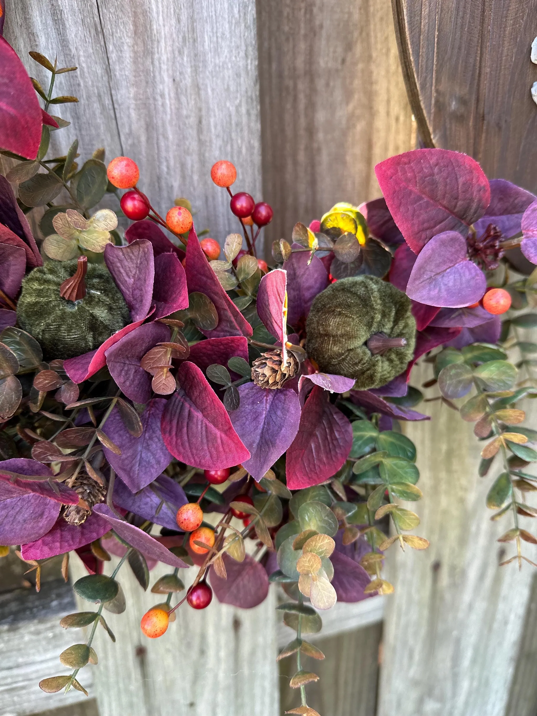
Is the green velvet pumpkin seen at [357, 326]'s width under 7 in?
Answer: yes
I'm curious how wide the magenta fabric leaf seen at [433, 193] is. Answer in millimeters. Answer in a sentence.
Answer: The real-world width of the magenta fabric leaf seen at [433, 193] is close to 74 mm.
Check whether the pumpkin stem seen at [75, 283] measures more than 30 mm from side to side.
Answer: no
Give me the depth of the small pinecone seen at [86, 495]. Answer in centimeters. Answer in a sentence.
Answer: The small pinecone seen at [86, 495] has a depth from the camera of 40.3 cm.
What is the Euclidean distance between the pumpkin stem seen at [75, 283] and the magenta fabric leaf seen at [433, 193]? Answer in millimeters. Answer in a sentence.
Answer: The pumpkin stem seen at [75, 283] and the magenta fabric leaf seen at [433, 193] sit about 244 mm from each other.
